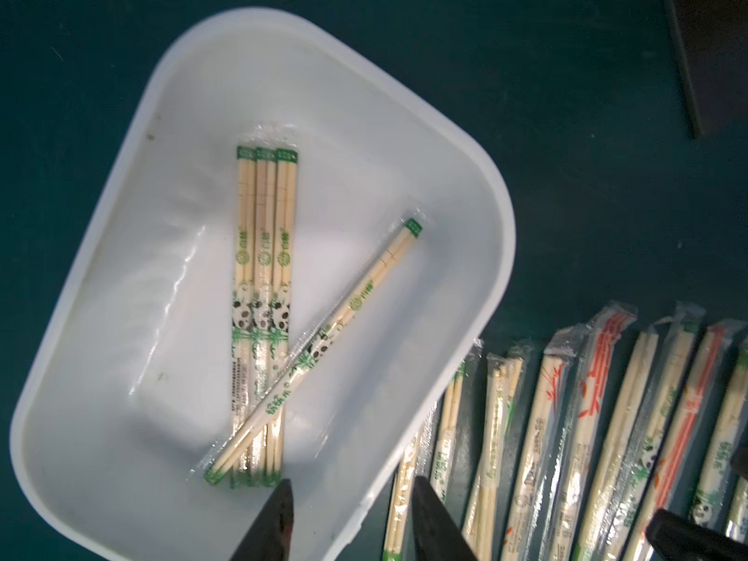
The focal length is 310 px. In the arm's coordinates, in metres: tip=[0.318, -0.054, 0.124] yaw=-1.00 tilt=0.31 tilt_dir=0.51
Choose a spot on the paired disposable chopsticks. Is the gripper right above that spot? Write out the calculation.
Paired disposable chopsticks: pixel (262, 291)
Going straight down, the gripper lands at: (350, 348)
Error right in the picture ≈ -0.055 m
Error up in the picture ≈ 0.035 m
Picture right, in the arm's axes = (cos(yaw), sin(yaw)) = (cos(-1.00), sin(-1.00)) = (0.540, -0.841)
Picture up, in the arm's axes = (-sin(yaw), cos(yaw)) = (0.841, 0.540)
Move = error right × picture right + error up × picture up = -0.055 × (0.540, -0.841) + 0.035 × (0.841, 0.540) = (0.000, 0.065) m
Target = tip + move = (0.318, -0.054) + (0.000, 0.065) = (0.318, 0.011) m
Distance to move = √(0.000² + 0.065²) = 0.065 m
Lined up (within 0.02 m)? 0.065 ≥ 0.02, so no
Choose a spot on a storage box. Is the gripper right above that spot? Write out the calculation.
Storage box: pixel (104, 340)
Going straight down, the gripper lands at: (350, 348)
Error right in the picture ≈ -0.142 m
Error up in the picture ≈ 0.012 m
Picture right, in the arm's axes = (cos(yaw), sin(yaw)) = (cos(-1.00), sin(-1.00)) = (0.540, -0.841)
Picture up, in the arm's axes = (-sin(yaw), cos(yaw)) = (0.841, 0.540)
Move = error right × picture right + error up × picture up = -0.142 × (0.540, -0.841) + 0.012 × (0.841, 0.540) = (-0.067, 0.126) m
Target = tip + move = (0.318, -0.054) + (-0.067, 0.126) = (0.251, 0.072) m
Distance to move = √((-0.067)² + 0.126²) = 0.143 m
Lined up (within 0.02 m)? 0.143 ≥ 0.02, so no
